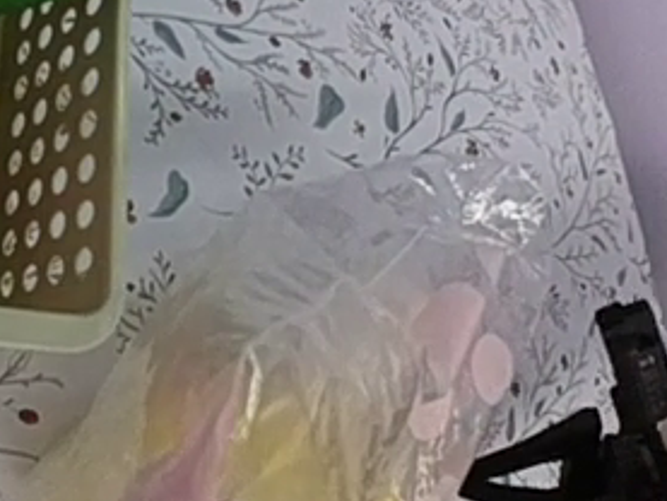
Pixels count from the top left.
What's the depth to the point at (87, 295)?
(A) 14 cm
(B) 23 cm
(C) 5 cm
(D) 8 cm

B

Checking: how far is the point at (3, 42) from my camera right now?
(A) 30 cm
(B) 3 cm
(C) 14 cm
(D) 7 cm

A

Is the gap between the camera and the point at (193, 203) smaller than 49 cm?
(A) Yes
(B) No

A

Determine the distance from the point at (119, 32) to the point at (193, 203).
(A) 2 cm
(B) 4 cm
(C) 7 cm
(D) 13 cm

D

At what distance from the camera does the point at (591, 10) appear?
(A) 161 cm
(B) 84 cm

B

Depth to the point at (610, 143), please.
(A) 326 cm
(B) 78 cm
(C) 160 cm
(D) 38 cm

B

